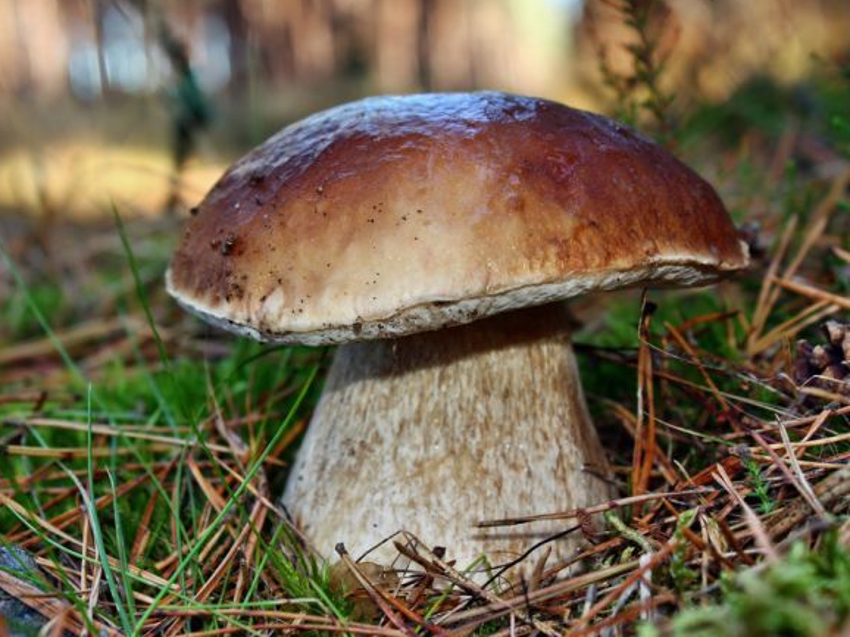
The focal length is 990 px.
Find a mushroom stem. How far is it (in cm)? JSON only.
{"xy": [452, 440], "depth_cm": 21.4}
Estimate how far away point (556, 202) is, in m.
0.180
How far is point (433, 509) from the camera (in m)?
0.211
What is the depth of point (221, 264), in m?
0.196
